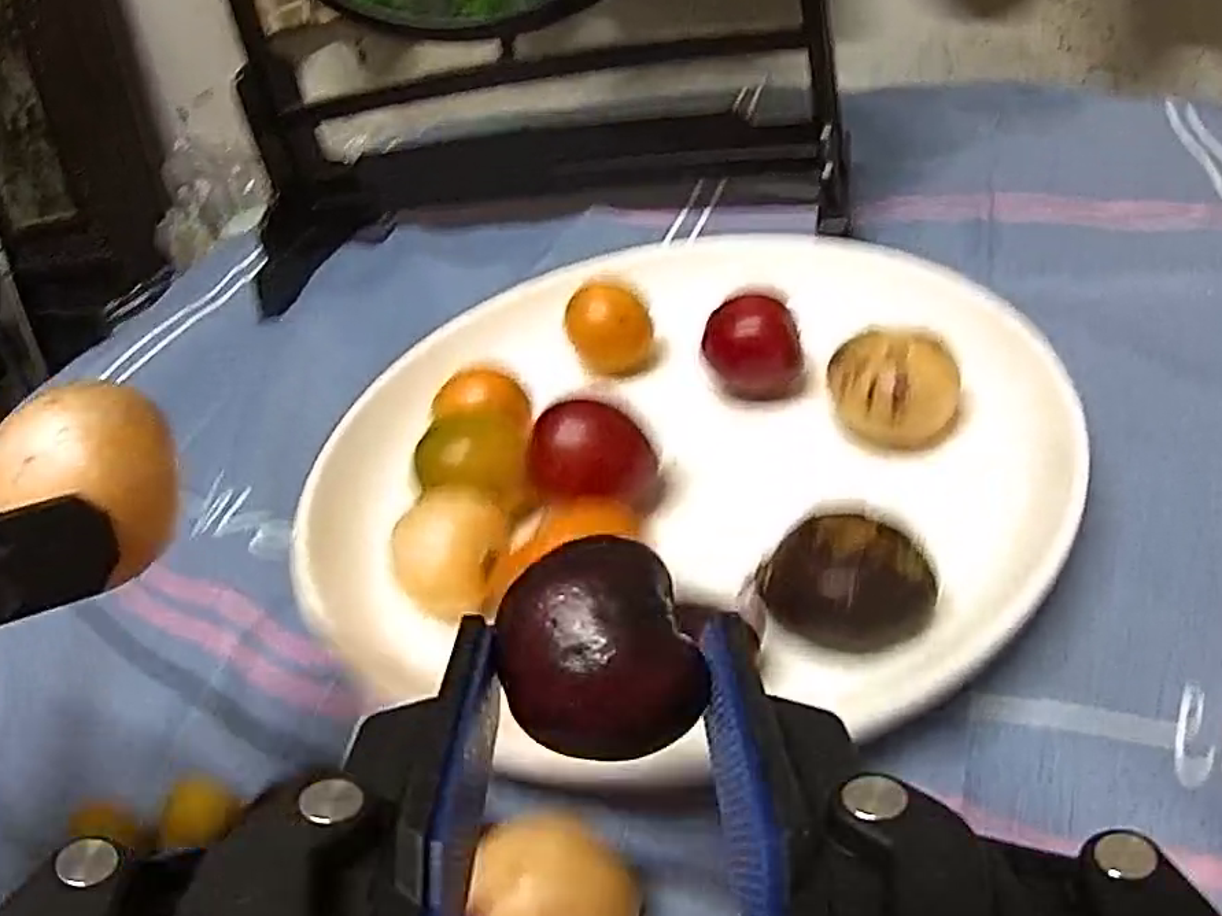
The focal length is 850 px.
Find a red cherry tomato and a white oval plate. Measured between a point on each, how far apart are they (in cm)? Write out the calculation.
Red cherry tomato: at (590, 450), depth ≈ 25.5 cm
White oval plate: at (995, 499), depth ≈ 23.3 cm
Difference in the image plane ≈ 12.2 cm
Depth difference = 25.5 - 23.3 = 2.2 cm
Total distance = √(difference in the image plane² + depth difference²) = √(12.2² + 2.2²) = 12.4 cm
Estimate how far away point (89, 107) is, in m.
1.265
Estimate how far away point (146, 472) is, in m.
0.139
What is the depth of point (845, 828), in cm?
7.4
